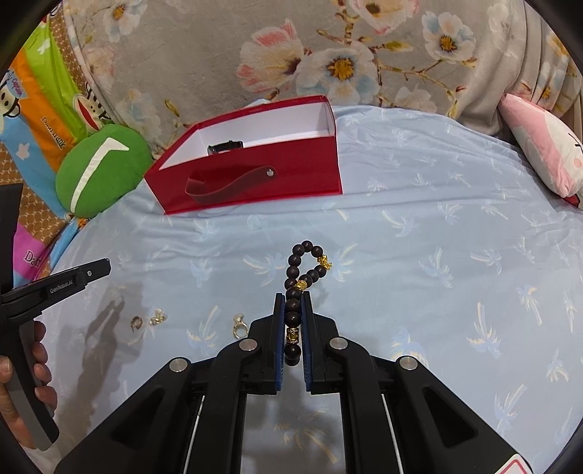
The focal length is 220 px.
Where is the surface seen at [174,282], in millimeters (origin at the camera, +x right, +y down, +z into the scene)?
(-147, 46, 251)

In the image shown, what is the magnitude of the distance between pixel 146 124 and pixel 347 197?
667 mm

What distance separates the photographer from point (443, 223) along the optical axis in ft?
0.796

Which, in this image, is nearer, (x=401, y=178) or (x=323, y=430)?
(x=323, y=430)

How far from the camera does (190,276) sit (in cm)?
25.3

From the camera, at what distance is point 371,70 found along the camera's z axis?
0.417m

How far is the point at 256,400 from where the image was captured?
145 mm

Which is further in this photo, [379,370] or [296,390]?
[296,390]

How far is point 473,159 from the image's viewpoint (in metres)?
0.348

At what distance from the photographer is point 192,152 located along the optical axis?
46.6 cm

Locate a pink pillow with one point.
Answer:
[539,146]

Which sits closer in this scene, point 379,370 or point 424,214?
point 379,370

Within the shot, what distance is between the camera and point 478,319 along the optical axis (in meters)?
0.149

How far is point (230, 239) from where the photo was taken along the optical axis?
0.284 meters

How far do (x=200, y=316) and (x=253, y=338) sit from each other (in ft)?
0.513

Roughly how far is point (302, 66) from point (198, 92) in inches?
11.18

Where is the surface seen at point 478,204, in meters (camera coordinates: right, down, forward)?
(0.286, -0.063, 0.256)

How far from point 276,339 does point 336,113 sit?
535 millimetres
